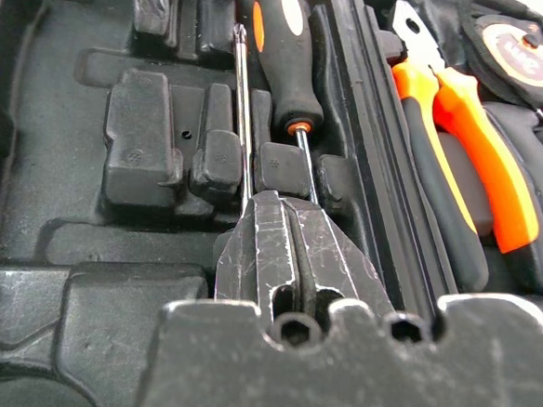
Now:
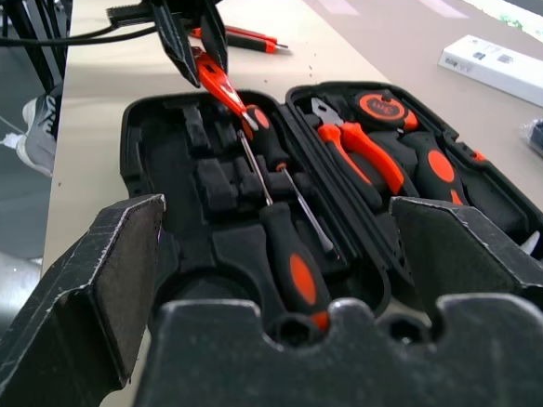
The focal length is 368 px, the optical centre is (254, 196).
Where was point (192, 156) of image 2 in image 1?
[129, 52]
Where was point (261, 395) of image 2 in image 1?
on the gripper
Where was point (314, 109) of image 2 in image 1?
[398, 23]
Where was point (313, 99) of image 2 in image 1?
[400, 3]
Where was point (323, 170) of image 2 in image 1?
[382, 166]
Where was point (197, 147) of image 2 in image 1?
[144, 34]
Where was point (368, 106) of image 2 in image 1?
[498, 47]
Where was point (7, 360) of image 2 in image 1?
on the gripper
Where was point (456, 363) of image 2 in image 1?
on the gripper
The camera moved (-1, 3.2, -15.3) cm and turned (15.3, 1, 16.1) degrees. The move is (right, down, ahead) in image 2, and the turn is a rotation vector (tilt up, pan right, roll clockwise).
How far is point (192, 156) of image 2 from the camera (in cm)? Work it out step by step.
Match in image 1: (129, 52)
Lens distortion: small
Without the rotation = (129, 52) rotated by (-15.3, -1, -16.1) degrees = (108, 193)
Shift in x = 108 − 192 = -84 px
Pixels from centre = 108 − 254 = -146 px
Depth = (focal length × move right − pixels from centre × move ahead) ÷ shift = (368 × (-1) − (-146) × (-15.3)) ÷ (-84) = (-368 − 2233.8) ÷ (-84) = -2601.8 ÷ (-84) = 31.0 cm
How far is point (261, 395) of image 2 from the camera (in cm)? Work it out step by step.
Match in image 1: it moves with the camera, so can't triangulate
Depth ≈ 4.1 cm
